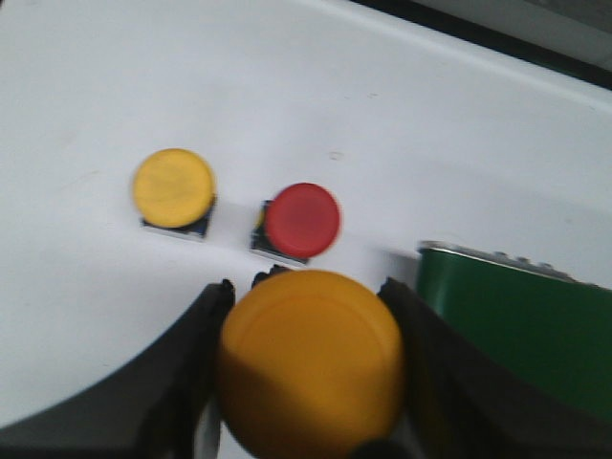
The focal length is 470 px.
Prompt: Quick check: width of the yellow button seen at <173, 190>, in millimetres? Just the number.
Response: 36

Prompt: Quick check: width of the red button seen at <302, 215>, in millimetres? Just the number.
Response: 38

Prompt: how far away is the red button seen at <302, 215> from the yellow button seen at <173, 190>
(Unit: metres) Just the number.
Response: 0.062

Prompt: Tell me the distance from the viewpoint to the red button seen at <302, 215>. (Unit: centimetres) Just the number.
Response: 22.7

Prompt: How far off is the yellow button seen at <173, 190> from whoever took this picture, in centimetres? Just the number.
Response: 21.7

